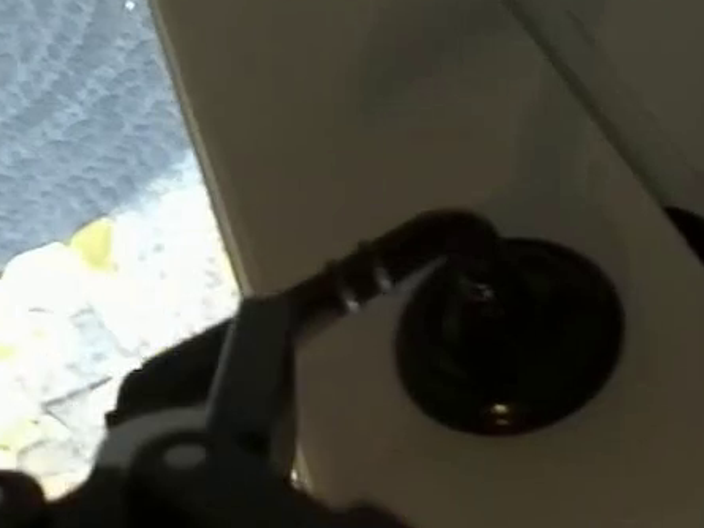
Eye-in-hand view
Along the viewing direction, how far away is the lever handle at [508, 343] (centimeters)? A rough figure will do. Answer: approx. 33 cm
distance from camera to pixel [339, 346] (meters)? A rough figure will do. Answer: approx. 0.37 m
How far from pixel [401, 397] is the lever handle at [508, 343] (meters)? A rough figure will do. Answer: approx. 0.04 m
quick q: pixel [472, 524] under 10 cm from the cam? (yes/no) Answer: no
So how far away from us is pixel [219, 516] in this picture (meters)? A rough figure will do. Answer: approx. 0.11 m
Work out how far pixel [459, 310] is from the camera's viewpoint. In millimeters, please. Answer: approx. 342 mm
